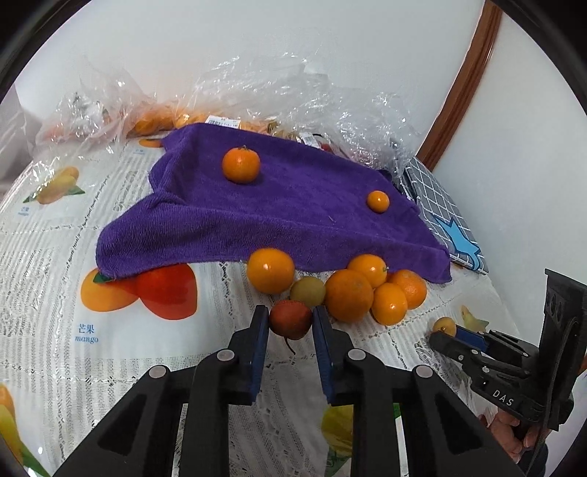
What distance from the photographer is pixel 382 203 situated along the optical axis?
30.6cm

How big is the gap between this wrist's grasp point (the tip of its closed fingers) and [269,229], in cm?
6.1

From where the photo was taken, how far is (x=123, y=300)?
0.110 m

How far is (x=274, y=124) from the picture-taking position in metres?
0.357

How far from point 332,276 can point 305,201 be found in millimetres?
123

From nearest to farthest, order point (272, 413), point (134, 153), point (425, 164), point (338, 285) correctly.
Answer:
point (272, 413) < point (338, 285) < point (134, 153) < point (425, 164)

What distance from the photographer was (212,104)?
30.3 cm

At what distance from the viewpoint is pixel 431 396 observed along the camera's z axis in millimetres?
52

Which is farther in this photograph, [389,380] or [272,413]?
[272,413]

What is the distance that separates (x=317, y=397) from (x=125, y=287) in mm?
138

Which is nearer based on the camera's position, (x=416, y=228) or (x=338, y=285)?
(x=338, y=285)

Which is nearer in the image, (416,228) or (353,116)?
(416,228)

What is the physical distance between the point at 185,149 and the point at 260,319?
0.191 metres

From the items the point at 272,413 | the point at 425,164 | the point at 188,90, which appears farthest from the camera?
the point at 425,164

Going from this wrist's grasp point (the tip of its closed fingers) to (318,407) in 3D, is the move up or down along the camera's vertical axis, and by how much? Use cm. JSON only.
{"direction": "down", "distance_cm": 5.6}

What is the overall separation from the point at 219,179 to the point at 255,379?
213mm

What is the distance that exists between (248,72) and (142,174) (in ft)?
0.892

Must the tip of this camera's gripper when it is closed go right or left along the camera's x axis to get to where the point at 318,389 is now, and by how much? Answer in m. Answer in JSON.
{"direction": "right", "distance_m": 0.018}

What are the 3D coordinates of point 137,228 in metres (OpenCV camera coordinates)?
(-0.095, -0.016, 0.117)

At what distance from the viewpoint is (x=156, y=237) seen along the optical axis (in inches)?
5.00

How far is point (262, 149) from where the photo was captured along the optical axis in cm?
29.9

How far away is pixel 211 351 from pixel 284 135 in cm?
35.2

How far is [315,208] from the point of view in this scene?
10.13 inches

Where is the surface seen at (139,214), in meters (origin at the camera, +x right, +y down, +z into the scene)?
(-0.094, -0.025, 0.116)

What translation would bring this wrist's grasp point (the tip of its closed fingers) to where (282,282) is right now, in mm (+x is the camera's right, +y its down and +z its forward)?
(-4, -16, 19)

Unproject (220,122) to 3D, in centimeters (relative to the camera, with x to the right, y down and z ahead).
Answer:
(-11.2, -21.4, 30.6)

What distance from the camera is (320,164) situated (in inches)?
13.35
